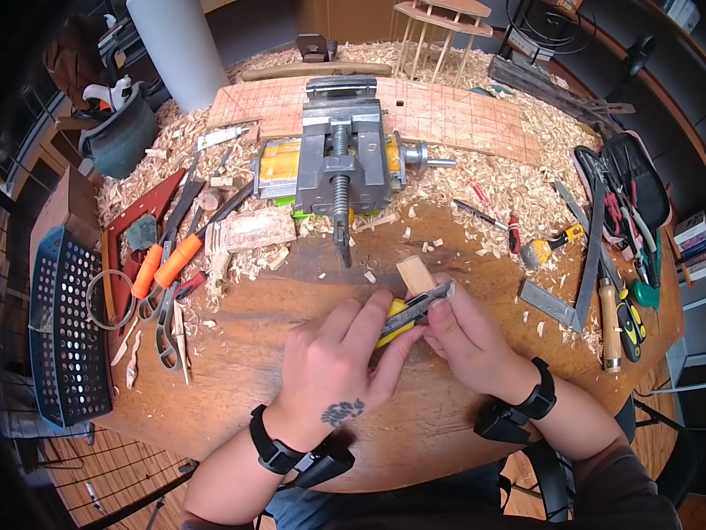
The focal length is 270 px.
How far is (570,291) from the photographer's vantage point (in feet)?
0.971

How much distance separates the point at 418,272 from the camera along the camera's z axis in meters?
0.210

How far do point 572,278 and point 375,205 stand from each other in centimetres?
30.8

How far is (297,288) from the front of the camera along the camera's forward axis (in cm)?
31.1

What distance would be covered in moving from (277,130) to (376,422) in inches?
16.01

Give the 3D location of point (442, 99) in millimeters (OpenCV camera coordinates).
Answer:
(129, -259, 347)

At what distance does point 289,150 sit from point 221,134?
0.162 metres

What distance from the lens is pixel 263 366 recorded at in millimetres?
285

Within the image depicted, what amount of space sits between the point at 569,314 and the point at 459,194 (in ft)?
0.751

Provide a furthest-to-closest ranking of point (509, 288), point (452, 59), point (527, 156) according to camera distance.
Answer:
point (452, 59)
point (527, 156)
point (509, 288)

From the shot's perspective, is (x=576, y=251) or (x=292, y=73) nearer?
(x=576, y=251)

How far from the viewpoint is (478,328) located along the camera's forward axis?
20.0 cm

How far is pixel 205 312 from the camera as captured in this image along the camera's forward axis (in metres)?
0.304

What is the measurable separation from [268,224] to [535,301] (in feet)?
1.137

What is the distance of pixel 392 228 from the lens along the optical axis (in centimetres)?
32.7

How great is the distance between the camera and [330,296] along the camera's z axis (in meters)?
0.307

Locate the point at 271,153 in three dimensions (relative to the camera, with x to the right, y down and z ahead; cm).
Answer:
(-10.6, -14.1, 31.5)

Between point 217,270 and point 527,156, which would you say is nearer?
point 217,270

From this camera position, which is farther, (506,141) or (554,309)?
(506,141)

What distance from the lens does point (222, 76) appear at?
0.402m

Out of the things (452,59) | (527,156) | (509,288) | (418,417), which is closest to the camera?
(418,417)

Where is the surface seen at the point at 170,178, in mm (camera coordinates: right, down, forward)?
(-296, -141, 351)

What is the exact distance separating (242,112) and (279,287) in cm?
28.8
